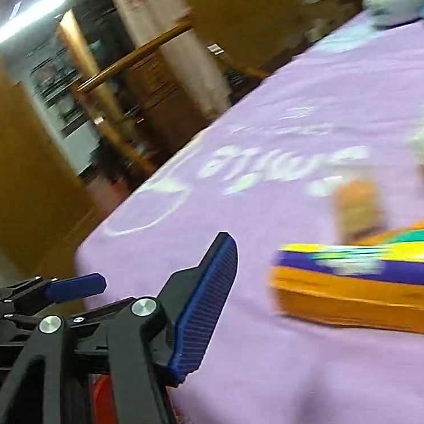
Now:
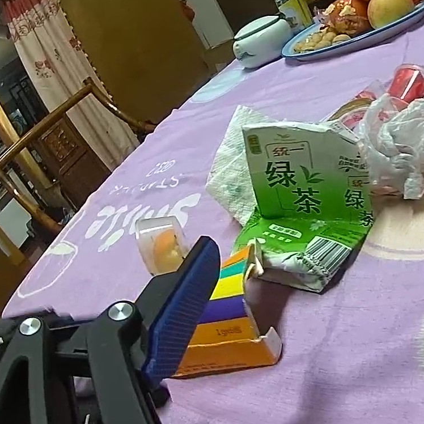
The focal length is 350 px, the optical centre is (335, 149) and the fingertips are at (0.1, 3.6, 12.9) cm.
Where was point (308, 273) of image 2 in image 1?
out of view
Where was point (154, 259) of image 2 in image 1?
[342, 212]
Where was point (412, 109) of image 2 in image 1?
out of view
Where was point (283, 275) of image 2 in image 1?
out of view
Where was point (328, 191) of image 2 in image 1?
out of view
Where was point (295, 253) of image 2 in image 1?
out of view
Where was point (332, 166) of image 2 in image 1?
out of view
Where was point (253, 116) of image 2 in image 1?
out of view
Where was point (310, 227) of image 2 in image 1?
out of view
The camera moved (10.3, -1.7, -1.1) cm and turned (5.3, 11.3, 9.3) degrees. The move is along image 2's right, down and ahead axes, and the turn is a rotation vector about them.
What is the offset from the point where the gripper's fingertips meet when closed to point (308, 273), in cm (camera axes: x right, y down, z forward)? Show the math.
Match in image 1: out of view, so can't triangulate
Estimated depth ≈ 17.7 cm
Right of the camera ≈ -1.4 cm
Down from the camera ≈ 6.6 cm
Offset = (right, down, depth) - fingertips = (-1.4, 6.6, 17.7) - (0.1, 3.6, 12.9) = (-1.5, 3.0, 4.8) cm
Would the fingertips close on that exact spot? no
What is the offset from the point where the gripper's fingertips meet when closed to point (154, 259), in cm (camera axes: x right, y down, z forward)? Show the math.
Match in image 1: (342, 212)
Lens distortion: too large to triangulate
Estimated depth ≈ 22.4 cm
Right of the camera ≈ -13.3 cm
Down from the camera ≈ 8.1 cm
Offset = (right, down, depth) - fingertips = (-13.3, 8.1, 22.4) - (0.1, 3.6, 12.9) = (-13.4, 4.5, 9.5) cm
Would the fingertips close on that exact spot? no
